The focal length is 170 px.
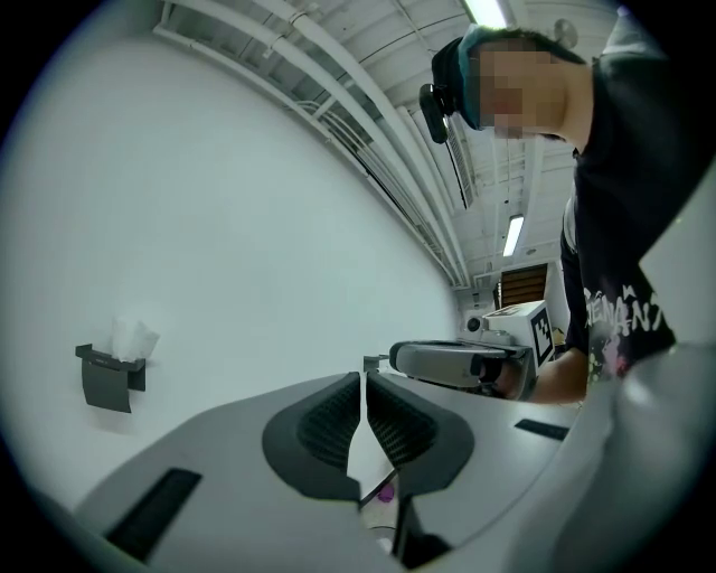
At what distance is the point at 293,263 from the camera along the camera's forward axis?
0.707 meters

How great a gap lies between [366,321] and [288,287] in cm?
54.6

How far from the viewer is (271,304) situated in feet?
1.952

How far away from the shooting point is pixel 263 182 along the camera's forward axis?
62.8 centimetres

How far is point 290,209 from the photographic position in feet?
2.403

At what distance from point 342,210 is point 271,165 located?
0.512m

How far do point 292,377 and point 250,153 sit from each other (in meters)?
0.997

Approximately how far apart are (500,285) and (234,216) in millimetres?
5266

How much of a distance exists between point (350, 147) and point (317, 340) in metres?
1.424

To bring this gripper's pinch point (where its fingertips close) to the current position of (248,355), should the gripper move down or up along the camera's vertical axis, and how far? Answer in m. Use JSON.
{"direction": "down", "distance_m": 0.180}

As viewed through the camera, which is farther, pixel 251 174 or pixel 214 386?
pixel 251 174

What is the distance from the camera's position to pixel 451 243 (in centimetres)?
232.3

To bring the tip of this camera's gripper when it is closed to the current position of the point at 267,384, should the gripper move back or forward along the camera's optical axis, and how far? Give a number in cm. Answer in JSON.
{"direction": "forward", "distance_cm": 40.3}

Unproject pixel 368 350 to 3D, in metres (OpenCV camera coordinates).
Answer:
(0.052, 0.398, 1.003)

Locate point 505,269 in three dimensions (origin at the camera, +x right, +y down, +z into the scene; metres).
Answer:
(3.268, -0.391, 3.126)

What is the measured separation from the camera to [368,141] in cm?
107.5

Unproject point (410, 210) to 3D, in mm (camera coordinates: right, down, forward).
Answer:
(572, -869, 1809)

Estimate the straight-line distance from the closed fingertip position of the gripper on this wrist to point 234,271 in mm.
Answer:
599

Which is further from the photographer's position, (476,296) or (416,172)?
(476,296)

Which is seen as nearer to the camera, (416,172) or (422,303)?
(416,172)

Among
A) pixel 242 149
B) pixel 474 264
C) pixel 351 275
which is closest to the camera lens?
pixel 242 149

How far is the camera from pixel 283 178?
0.719m

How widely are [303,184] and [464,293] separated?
515.3 centimetres

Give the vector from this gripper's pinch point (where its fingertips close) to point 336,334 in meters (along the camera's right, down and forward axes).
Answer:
(-0.128, 0.186, 0.715)

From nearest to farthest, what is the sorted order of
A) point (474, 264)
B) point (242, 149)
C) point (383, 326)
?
point (242, 149), point (383, 326), point (474, 264)

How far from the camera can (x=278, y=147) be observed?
70.1cm

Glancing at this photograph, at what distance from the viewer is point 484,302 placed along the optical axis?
439.9cm
